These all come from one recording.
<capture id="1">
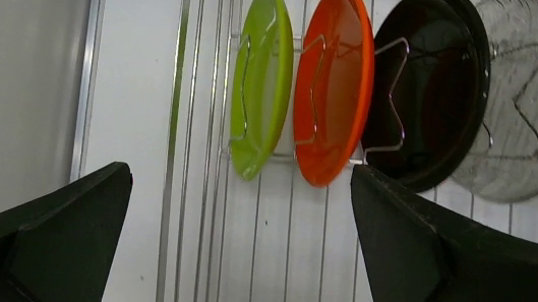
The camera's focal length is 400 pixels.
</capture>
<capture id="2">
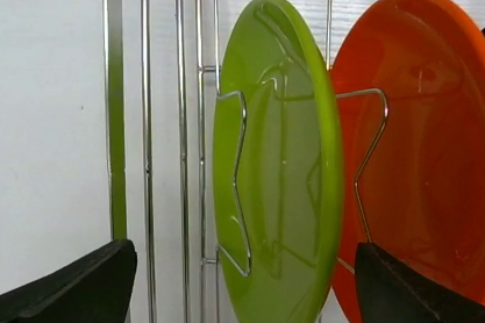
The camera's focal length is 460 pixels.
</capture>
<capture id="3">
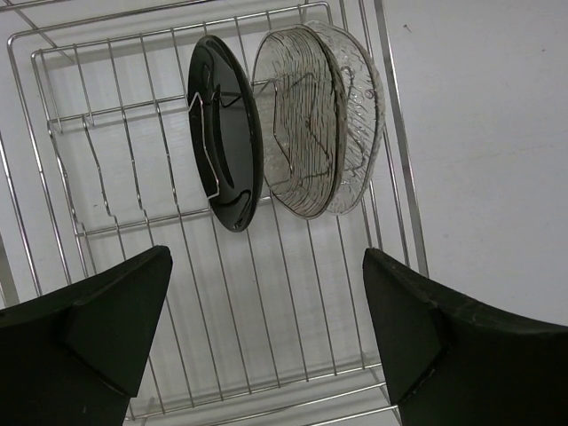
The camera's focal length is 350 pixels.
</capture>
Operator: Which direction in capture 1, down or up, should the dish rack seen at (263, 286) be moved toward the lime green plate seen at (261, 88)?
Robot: up
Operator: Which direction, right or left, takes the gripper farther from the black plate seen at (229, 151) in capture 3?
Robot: right
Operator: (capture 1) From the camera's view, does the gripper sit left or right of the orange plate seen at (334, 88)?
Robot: left
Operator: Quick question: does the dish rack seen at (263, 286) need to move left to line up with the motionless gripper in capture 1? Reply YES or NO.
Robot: YES
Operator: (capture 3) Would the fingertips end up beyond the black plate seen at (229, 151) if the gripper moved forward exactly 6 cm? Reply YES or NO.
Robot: NO
